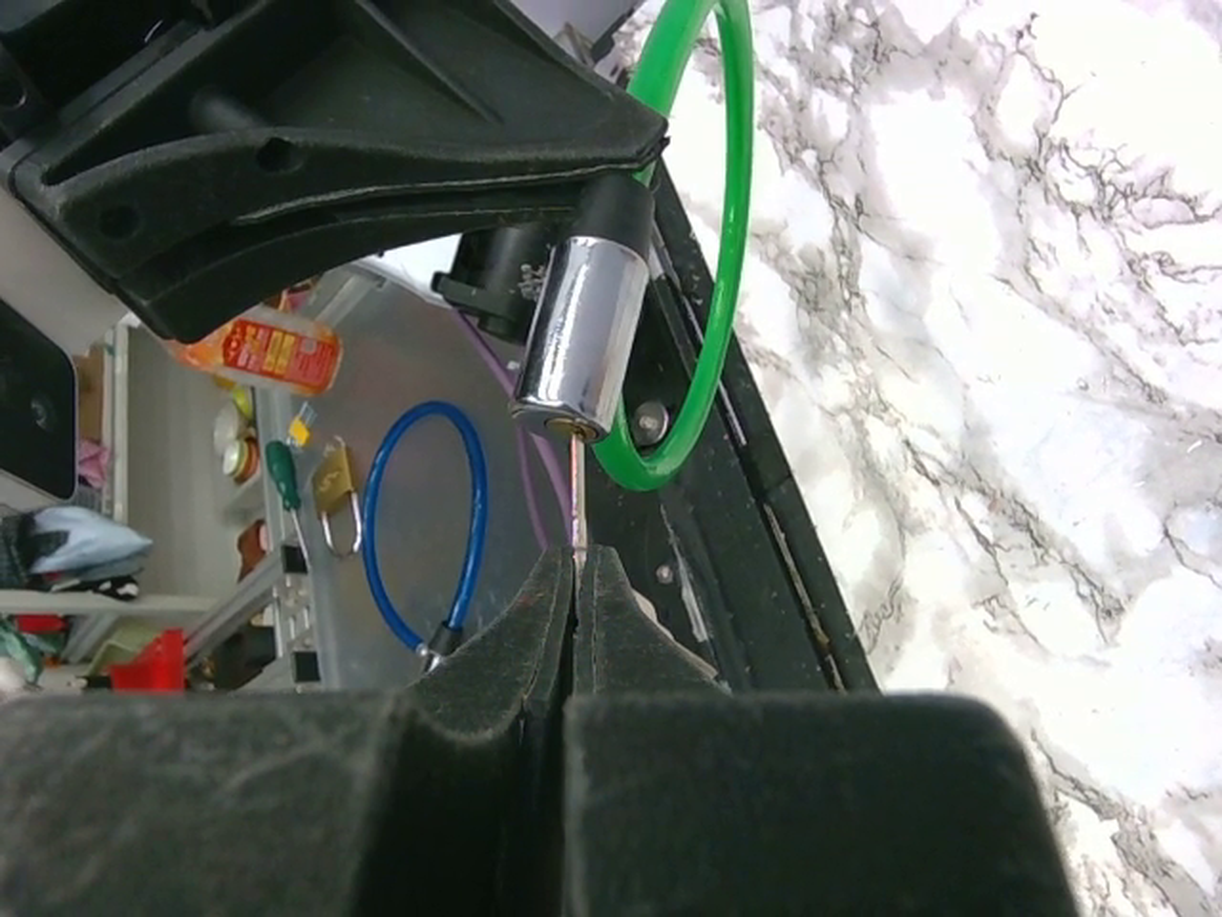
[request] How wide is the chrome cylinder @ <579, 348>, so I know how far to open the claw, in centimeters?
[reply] 2.0 cm
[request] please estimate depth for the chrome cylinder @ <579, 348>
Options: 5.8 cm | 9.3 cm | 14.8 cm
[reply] 14.8 cm
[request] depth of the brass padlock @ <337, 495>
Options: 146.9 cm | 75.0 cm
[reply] 75.0 cm
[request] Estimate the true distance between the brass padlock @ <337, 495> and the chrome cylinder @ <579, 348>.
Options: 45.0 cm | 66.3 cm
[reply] 66.3 cm
